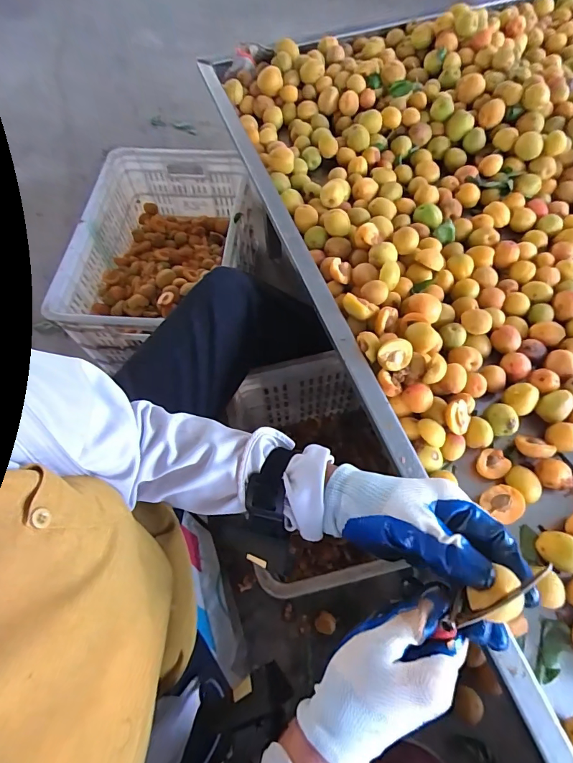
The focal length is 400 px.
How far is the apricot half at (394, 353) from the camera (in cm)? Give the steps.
Edge pixels: (376, 355), (413, 355)
True size ~ 4.4 cm
Apparent size = 413 - 376 = 37 px
Depth = focal length * true size / apparent size = 400 * 4.4 / 37 = 47.6 cm
